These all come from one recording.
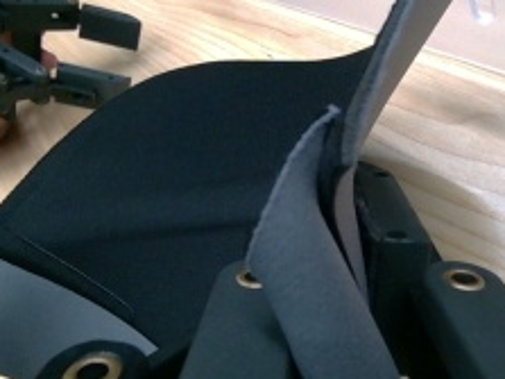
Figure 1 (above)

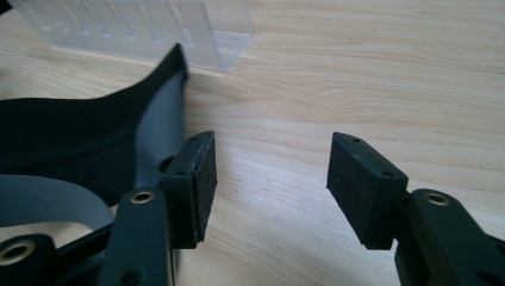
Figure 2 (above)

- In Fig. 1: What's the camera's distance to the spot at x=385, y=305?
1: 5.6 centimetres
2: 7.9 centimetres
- 2
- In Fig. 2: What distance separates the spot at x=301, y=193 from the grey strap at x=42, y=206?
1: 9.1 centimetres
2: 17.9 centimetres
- 2
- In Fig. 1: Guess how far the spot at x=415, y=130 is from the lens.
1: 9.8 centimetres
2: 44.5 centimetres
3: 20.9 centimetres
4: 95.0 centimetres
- 3
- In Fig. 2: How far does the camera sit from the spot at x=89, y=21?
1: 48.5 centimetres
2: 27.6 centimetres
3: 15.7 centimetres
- 2
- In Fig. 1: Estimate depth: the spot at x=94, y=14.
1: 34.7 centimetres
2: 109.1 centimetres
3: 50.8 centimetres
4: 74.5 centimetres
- 1
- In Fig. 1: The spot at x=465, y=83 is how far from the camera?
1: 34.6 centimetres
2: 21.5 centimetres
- 2
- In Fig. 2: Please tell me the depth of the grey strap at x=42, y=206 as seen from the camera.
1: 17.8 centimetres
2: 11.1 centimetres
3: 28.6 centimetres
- 1
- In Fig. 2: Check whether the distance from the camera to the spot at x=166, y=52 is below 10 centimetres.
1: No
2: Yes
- 1
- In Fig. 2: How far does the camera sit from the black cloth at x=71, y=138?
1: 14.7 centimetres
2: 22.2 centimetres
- 2
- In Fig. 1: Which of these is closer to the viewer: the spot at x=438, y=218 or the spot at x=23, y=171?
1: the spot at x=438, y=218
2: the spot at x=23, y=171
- 1
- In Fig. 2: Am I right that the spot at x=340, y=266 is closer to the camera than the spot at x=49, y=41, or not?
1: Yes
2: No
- 1
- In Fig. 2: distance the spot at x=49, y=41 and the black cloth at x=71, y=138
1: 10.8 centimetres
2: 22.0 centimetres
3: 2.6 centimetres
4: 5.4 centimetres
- 2
